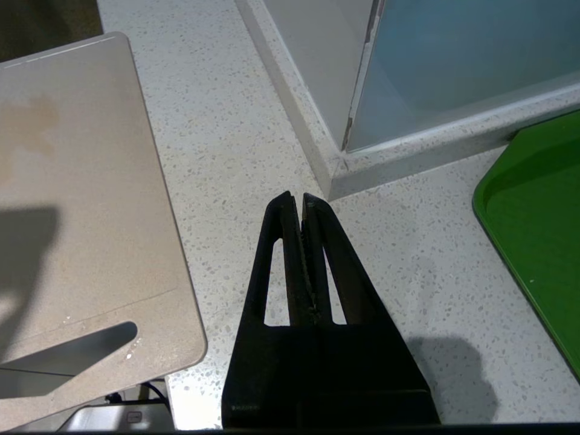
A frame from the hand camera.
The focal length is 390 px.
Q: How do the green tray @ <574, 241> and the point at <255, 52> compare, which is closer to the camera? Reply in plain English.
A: That's the green tray @ <574, 241>.
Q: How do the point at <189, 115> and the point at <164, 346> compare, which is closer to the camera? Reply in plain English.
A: That's the point at <164, 346>.
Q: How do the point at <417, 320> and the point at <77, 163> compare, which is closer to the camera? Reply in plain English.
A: That's the point at <417, 320>.
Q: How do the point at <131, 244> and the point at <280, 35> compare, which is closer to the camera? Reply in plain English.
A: That's the point at <131, 244>.
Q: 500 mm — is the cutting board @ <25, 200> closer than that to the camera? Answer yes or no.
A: Yes.
